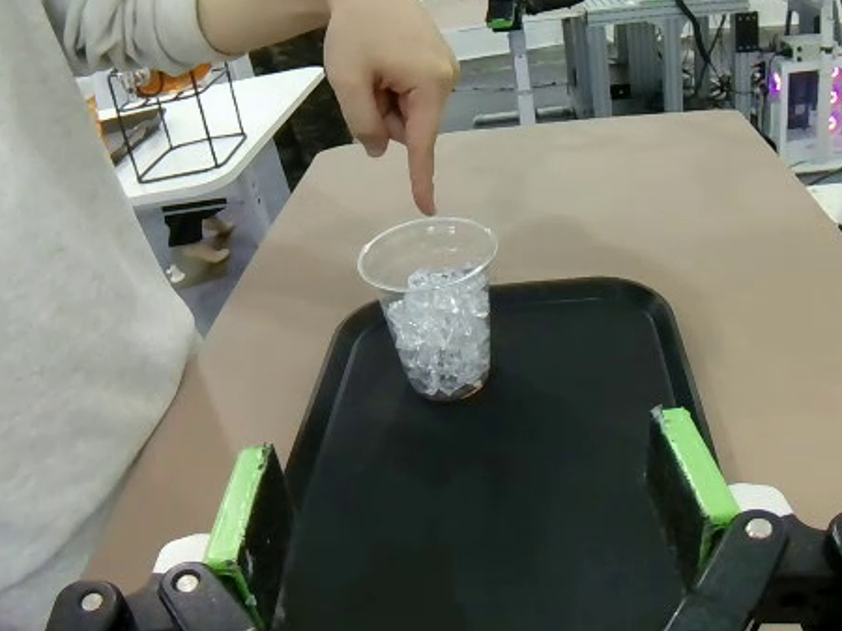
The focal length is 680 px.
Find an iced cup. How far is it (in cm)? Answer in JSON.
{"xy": [427, 302], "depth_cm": 42.5}
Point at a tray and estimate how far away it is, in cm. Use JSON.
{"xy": [478, 530], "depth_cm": 36.6}
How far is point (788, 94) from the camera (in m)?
2.347
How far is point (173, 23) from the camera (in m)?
0.462
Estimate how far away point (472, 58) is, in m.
4.136
